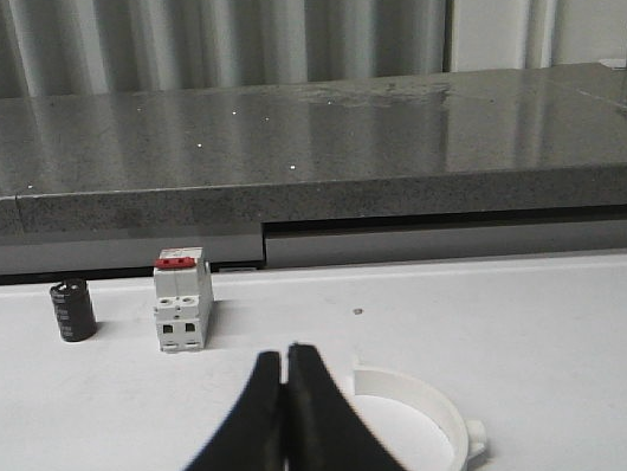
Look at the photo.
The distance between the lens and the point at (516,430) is 0.383 m.
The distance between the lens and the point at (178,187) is 0.555 m.
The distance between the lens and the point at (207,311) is 0.502 m.
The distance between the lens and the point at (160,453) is 0.372 m.
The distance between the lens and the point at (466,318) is 0.507 m.
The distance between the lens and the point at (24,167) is 0.633 m.
